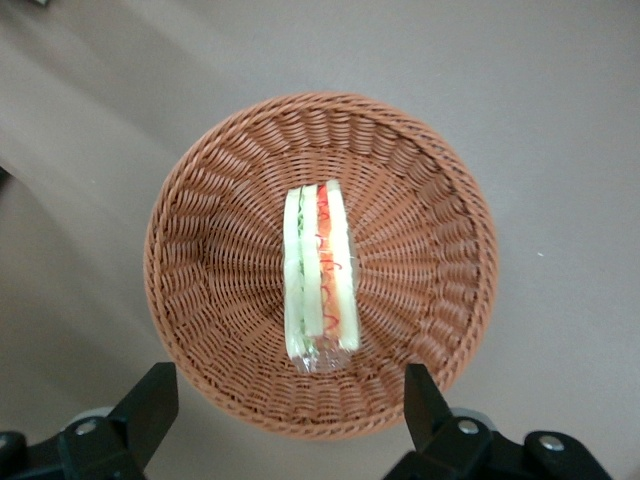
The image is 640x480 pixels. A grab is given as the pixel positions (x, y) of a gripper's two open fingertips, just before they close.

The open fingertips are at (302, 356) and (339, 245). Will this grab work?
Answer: No

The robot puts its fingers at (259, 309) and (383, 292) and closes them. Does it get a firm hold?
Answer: Yes

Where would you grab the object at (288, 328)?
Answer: [[264, 299], [378, 293]]

